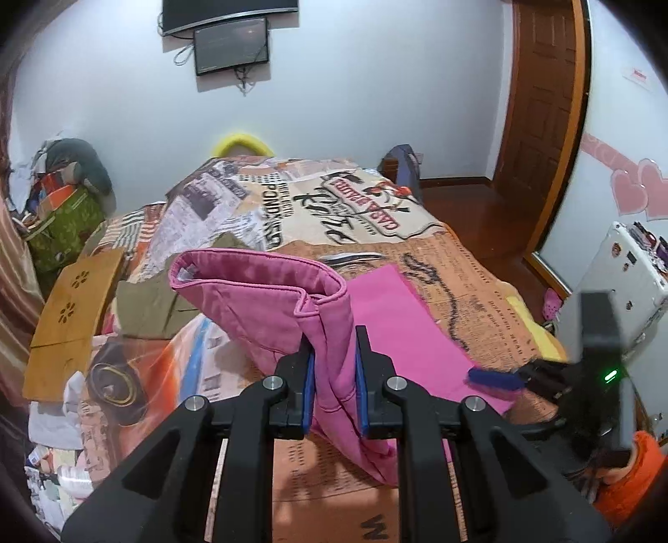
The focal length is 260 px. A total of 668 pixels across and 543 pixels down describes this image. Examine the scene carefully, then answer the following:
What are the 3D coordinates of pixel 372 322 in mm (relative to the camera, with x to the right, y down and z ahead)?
(47, 66, 314)

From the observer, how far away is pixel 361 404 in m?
0.074

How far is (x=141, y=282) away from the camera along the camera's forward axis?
465 millimetres

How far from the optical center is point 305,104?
1.286m

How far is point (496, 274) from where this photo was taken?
1.205 m

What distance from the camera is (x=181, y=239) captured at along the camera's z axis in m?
0.553

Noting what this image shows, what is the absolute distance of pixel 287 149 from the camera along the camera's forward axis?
144.5 cm

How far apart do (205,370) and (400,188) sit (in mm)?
683

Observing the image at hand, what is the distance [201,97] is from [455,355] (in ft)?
5.225

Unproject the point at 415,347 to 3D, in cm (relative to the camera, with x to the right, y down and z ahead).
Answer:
(9.4, 9.2, 28.0)

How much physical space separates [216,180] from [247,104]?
0.872 m

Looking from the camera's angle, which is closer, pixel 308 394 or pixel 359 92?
pixel 308 394

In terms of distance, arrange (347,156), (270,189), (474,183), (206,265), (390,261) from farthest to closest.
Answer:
(474,183), (347,156), (270,189), (390,261), (206,265)

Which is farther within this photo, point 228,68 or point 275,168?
point 228,68

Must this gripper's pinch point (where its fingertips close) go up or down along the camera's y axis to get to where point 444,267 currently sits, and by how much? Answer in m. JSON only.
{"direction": "up", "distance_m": 0.039}

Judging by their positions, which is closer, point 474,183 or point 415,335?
point 415,335

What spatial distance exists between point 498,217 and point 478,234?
396mm

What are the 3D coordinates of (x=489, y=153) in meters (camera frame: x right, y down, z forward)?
(1.443, -1.081, 1.915)

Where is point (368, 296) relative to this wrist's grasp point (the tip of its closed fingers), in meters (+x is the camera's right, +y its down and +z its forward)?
(0.046, 0.003, 0.220)

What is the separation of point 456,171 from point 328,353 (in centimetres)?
231.1

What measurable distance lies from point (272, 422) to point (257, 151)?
156.6 cm

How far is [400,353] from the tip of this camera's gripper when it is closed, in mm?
171

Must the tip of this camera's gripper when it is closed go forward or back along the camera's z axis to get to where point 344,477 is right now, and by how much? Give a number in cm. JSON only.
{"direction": "forward", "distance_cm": 2.1}

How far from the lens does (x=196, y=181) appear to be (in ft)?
2.168

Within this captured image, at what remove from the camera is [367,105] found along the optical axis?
1.389 m

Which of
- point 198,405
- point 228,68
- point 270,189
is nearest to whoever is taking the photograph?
point 198,405

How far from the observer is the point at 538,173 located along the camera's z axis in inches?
57.57
